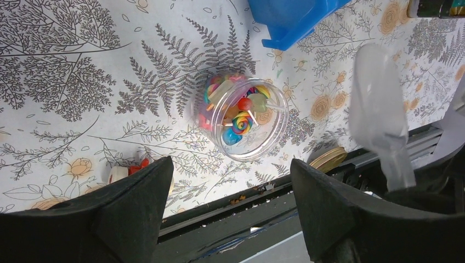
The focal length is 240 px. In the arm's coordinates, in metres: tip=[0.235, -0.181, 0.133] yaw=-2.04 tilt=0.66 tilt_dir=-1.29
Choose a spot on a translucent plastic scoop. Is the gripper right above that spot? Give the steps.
Translucent plastic scoop: pixel (378, 128)
Going straight down, the gripper lands at: (172, 107)
Gap right in the image ≈ 0.177 m
Gap up in the image ≈ -0.018 m
Image right, in the arm's axes = (cos(yaw), sin(yaw)) = (cos(-2.04), sin(-2.04)) = (-0.452, -0.892)
Image up, in the arm's axes = (-sin(yaw), cos(yaw)) = (0.892, -0.452)
Move = gap right · image right + gap up · image up = 0.177 · (-0.452, -0.892) + (-0.018) · (0.892, -0.452) = (-0.096, -0.150) m
Target = tip + move = (0.235, -0.181) + (-0.096, -0.150) = (0.139, -0.331) m
Distance to move = √((-0.096)² + (-0.150)²) = 0.178 m
Lined up (within 0.02 m)? 0.178 ≥ 0.02, so no
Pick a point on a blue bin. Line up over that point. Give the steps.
Blue bin: pixel (291, 16)
Going straight down, the gripper lands at: (172, 107)
Gap right in the image ≈ 0.084 m
Gap up in the image ≈ 0.085 m
Image right, in the arm's axes = (cos(yaw), sin(yaw)) = (cos(-2.04), sin(-2.04)) = (-0.452, -0.892)
Image up, in the arm's axes = (-sin(yaw), cos(yaw)) = (0.892, -0.452)
Move = gap right · image right + gap up · image up = 0.084 · (-0.452, -0.892) + 0.085 · (0.892, -0.452) = (0.038, -0.113) m
Target = tip + move = (0.235, -0.181) + (0.038, -0.113) = (0.273, -0.294) m
Distance to move = √(0.038² + (-0.113)²) = 0.119 m
Already lined up (within 0.02 m)? 0.119 ≥ 0.02, so no
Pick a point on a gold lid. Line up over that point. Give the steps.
Gold lid: pixel (328, 161)
Going straight down, the gripper lands at: (172, 107)
Gap right in the image ≈ 0.247 m
Gap up in the image ≈ -0.131 m
Image right, in the arm's axes = (cos(yaw), sin(yaw)) = (cos(-2.04), sin(-2.04)) = (-0.452, -0.892)
Image up, in the arm's axes = (-sin(yaw), cos(yaw)) = (0.892, -0.452)
Move = gap right · image right + gap up · image up = 0.247 · (-0.452, -0.892) + (-0.131) · (0.892, -0.452) = (-0.228, -0.161) m
Target = tip + move = (0.235, -0.181) + (-0.228, -0.161) = (0.007, -0.342) m
Distance to move = √((-0.228)² + (-0.161)²) = 0.279 m
Already lined up (within 0.02 m)? 0.279 ≥ 0.02, so no
